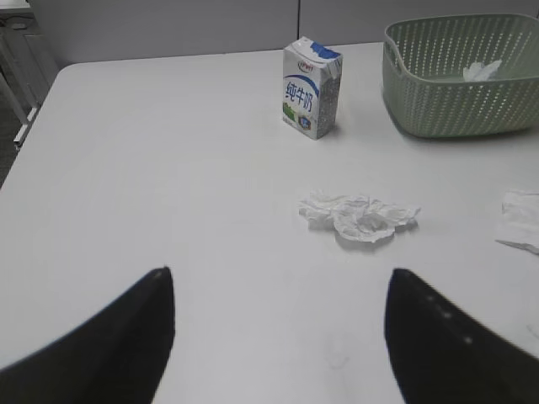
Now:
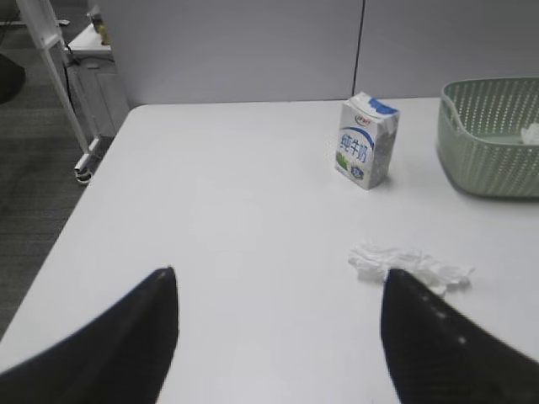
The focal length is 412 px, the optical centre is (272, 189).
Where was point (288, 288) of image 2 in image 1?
[239, 244]
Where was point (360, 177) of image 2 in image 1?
[308, 127]
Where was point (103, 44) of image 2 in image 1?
[27, 1]
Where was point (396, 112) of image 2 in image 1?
[338, 55]
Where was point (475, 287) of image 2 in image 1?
[421, 227]
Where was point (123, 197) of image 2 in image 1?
[57, 165]
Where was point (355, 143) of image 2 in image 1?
[300, 91]
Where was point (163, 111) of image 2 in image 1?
[96, 70]
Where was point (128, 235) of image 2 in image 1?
[66, 204]
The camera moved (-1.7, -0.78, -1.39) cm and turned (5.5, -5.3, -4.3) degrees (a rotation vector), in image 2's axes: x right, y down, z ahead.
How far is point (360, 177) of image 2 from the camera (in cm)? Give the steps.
Match in image 1: (308, 127)
Lens distortion: small
With the camera's turn undone = (308, 127) rotated by (-5.5, 5.3, 4.3) degrees = (349, 171)
Parallax in x = 349 - 360 = -11 px
Pixels from centre = 349 - 272 = 77 px
Depth = (focal length * move right - pixels from centre * move ahead) / parallax = (412 * (-1.7) - 77 * (-1.39)) / (-11) = (-700.4 - (-107.03)) / (-11) = -593.37 / (-11) = 53.9 cm
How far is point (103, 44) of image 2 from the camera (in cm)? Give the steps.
Match in image 1: (27, 1)
Lens distortion: small
With the camera's turn undone = (27, 1) rotated by (-5.5, 5.3, 4.3) degrees = (96, 39)
Parallax in x = 96 - 103 = -7 px, too small to triangulate
Depth by eye ≈ 147.4 cm
